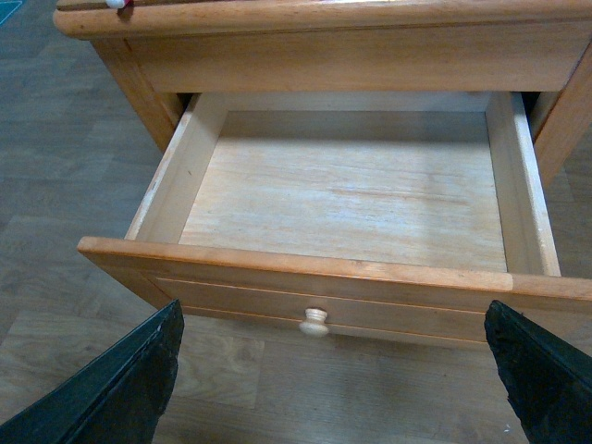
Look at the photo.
Fingertips: closer than 310 millimetres to the drawer at (324,269)? (yes/no)
Yes

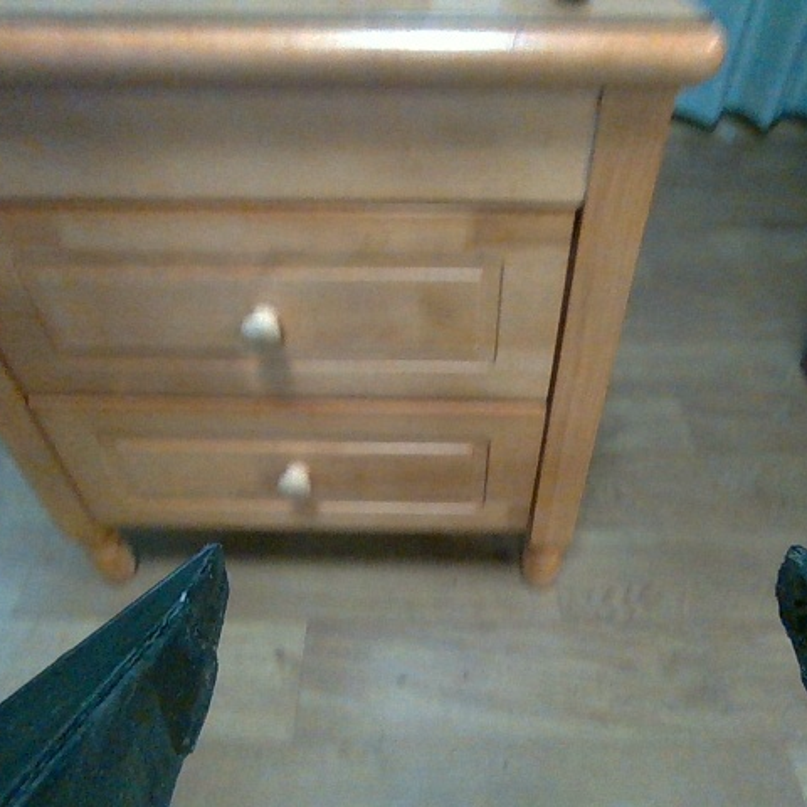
Fingertips: closer than 730 millimetres to the drawer at (261,303)? (yes/no)
Yes

